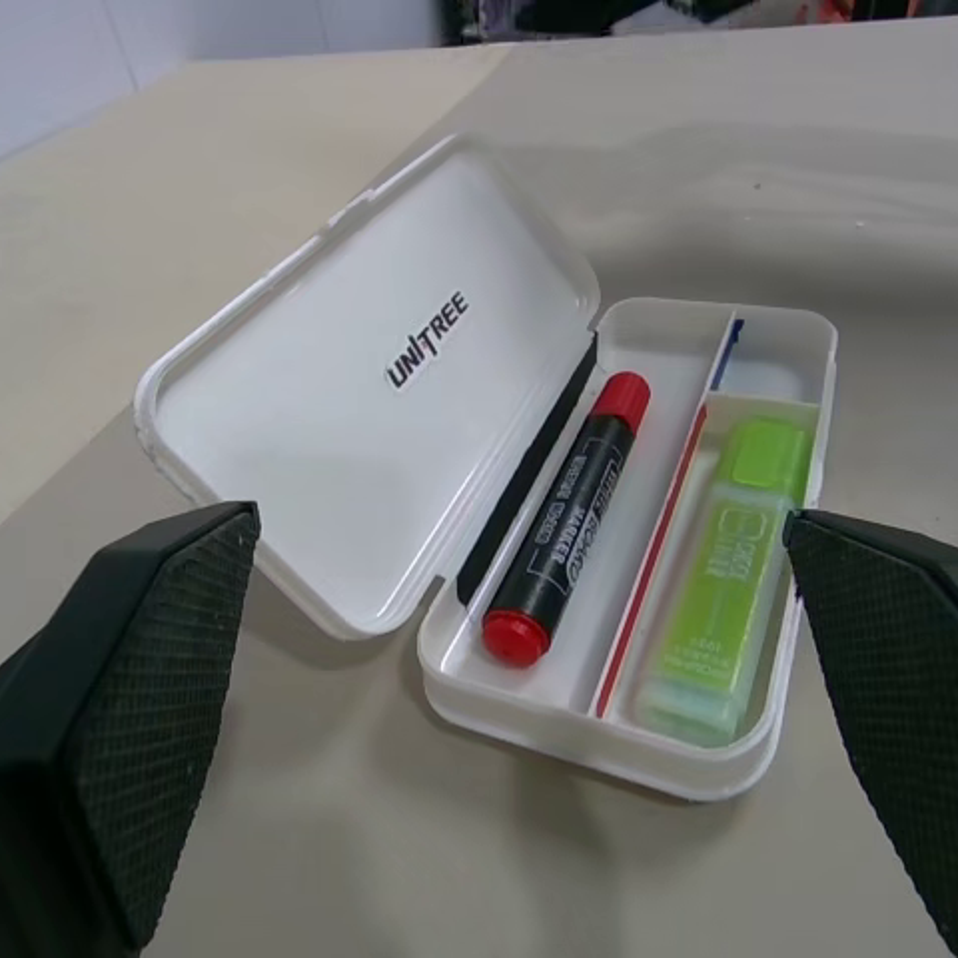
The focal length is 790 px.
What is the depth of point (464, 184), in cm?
26.6
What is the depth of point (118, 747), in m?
0.064
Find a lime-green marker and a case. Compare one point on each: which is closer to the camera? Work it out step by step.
Lime-green marker: pixel (697, 683), depth: about 18.2 cm
Case: pixel (396, 390), depth: about 22.2 cm
Comparison: 18.2 < 22.2
Answer: lime-green marker
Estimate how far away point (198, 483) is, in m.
0.171
